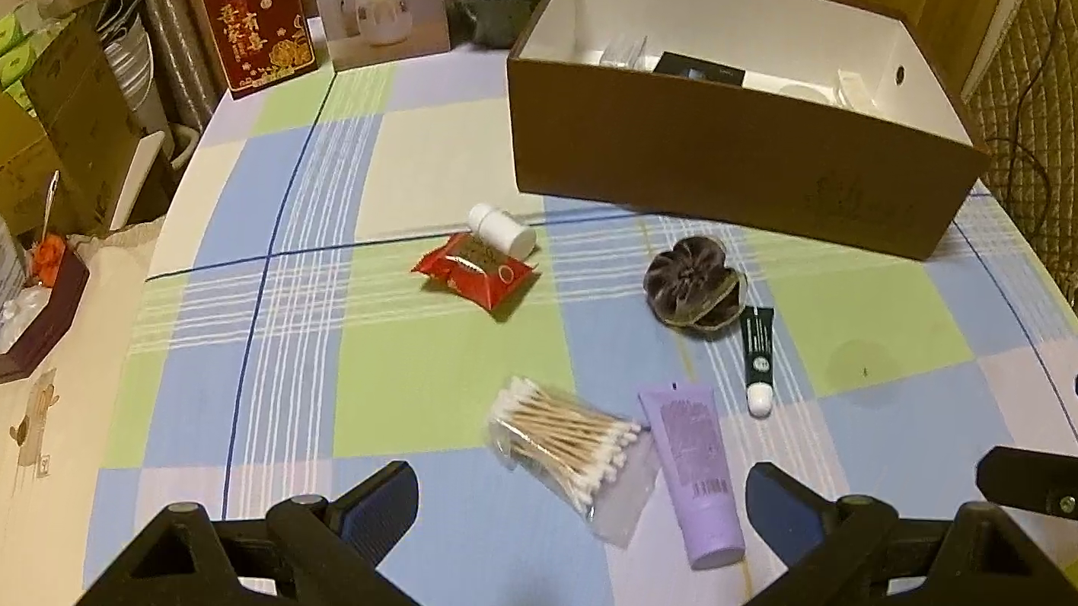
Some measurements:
Prompt: If claim one is that the red snack packet at [464, 264] is narrower than the large cardboard box at [866, 154] and claim two is that the red snack packet at [464, 264] is wider than the large cardboard box at [866, 154], which is accurate, claim one or claim two? Answer in JSON.
Response: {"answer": "claim one"}

Prompt: Suppose the large cardboard box at [866, 154] gets the label 'larger item' and the red snack packet at [464, 264] gets 'smaller item'. Is that labeling mistaken? Answer in JSON.
Response: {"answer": "no"}

